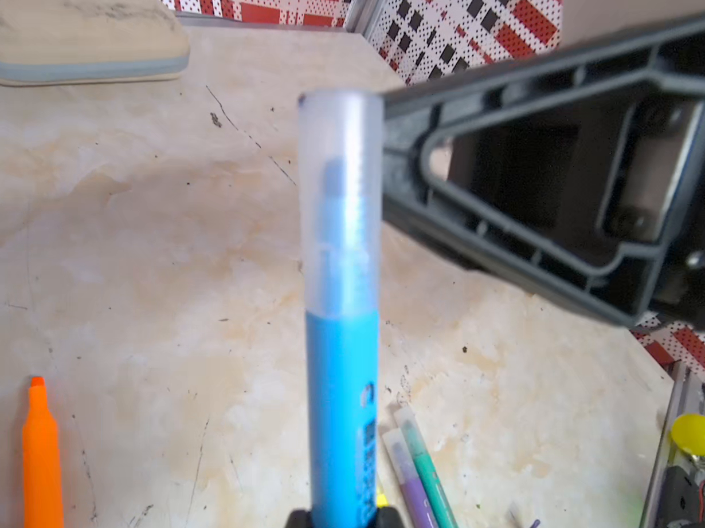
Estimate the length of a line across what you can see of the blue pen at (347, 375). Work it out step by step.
True size ≈ 1.3 cm
Opposite edges: (308, 375), (377, 375)
Apparent size = 377 − 308 = 69 px
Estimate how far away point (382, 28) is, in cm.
68.9
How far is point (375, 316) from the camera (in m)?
0.07
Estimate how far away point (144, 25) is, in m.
0.35
